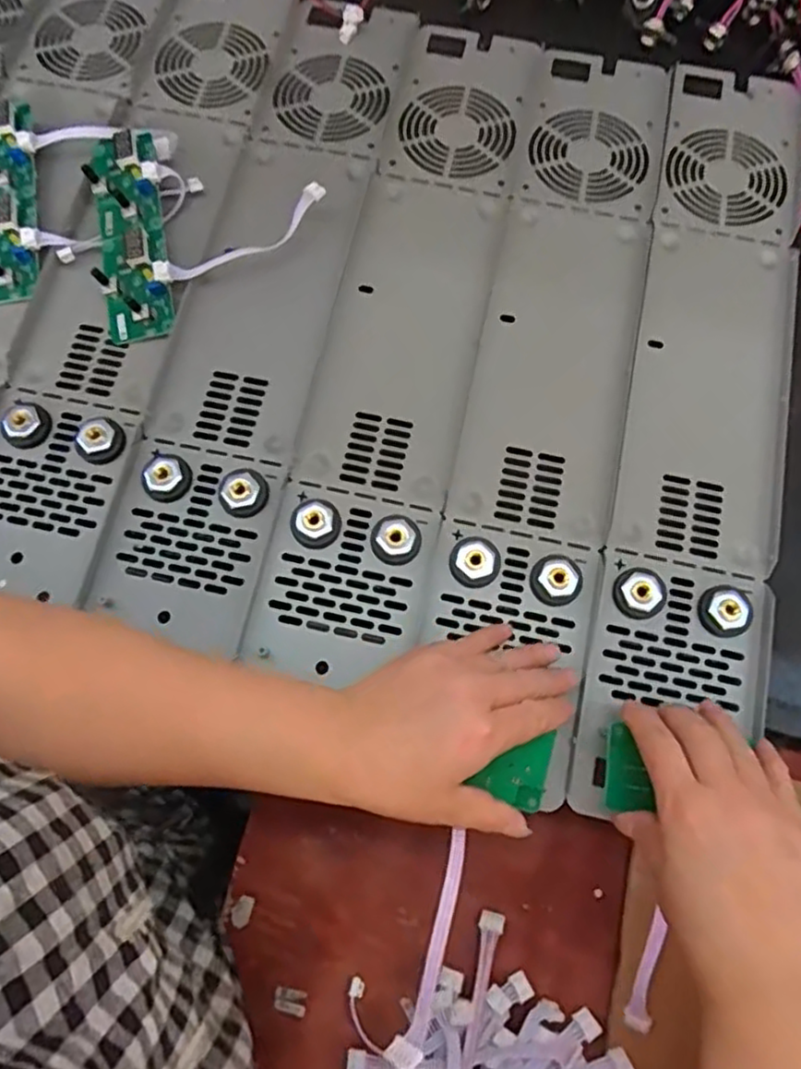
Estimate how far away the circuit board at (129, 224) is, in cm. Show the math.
Endpoints: (119, 130), (140, 342)
Actual size: about 14.8 cm
Apparent size = sqrt((140 - 119)^2 + (342 - 130)^2) = 213 px
Focal length: about 670 px
Distance from the camera = focal length * actual size / apparent size = 670 * 14.8 / 213 = 46.6 cm
